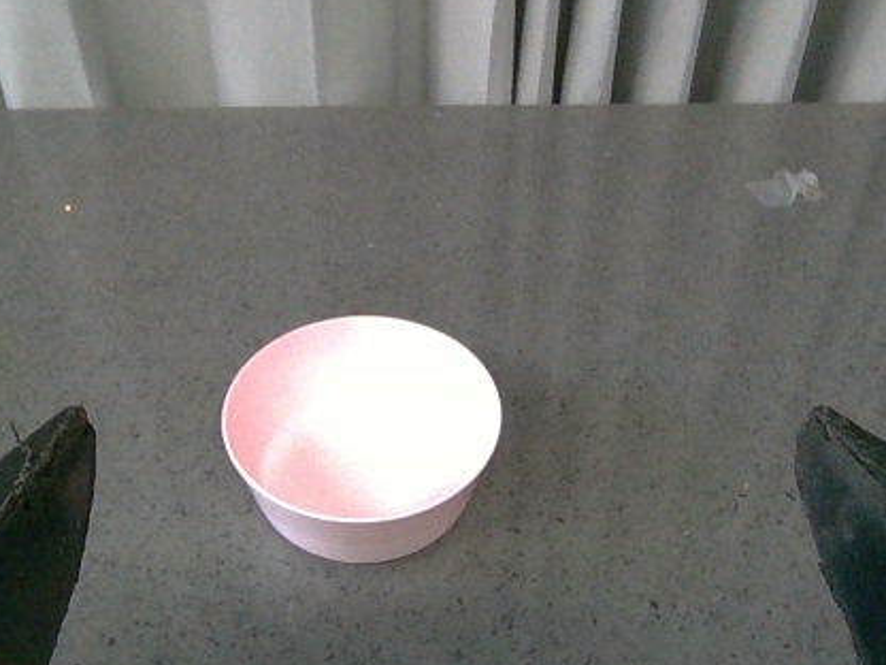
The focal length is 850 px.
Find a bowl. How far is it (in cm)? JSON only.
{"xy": [358, 433], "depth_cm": 41.0}
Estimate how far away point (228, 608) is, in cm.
33.5
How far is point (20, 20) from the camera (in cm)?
68.5
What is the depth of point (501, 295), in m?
0.505
